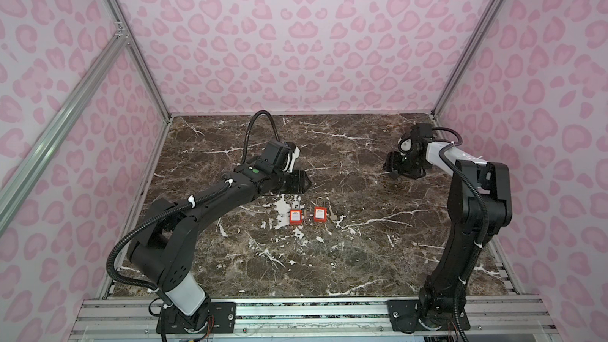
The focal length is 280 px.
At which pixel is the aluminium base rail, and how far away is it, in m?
(319, 319), 0.759 m
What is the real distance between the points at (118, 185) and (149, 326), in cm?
44.3
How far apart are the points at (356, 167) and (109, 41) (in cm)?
92.6
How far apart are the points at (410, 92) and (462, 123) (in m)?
0.231
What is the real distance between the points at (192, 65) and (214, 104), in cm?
20.5
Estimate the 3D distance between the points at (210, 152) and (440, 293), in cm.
85.0
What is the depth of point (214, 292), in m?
0.795
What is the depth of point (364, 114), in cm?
123.5
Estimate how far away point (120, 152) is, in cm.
96.6
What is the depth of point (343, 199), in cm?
97.2
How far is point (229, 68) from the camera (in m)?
1.101
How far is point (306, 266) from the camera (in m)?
0.834
